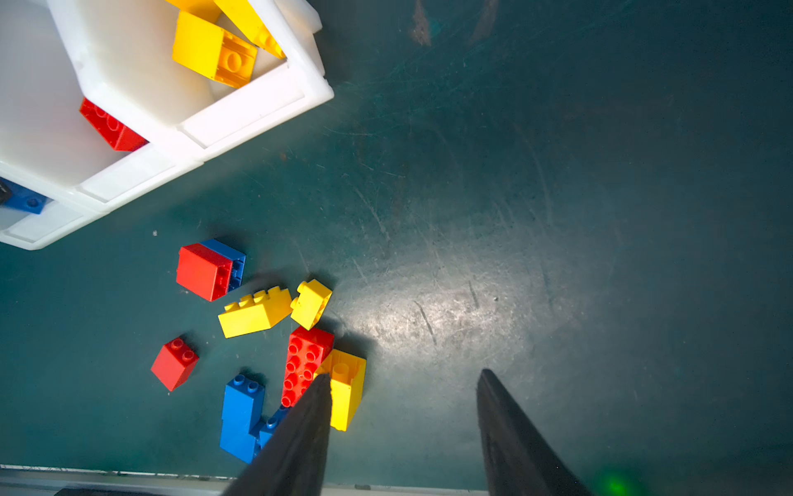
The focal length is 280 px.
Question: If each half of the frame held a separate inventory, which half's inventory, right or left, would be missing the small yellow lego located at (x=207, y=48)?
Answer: Right.

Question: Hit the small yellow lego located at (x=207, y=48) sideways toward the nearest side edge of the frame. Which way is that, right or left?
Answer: Left.

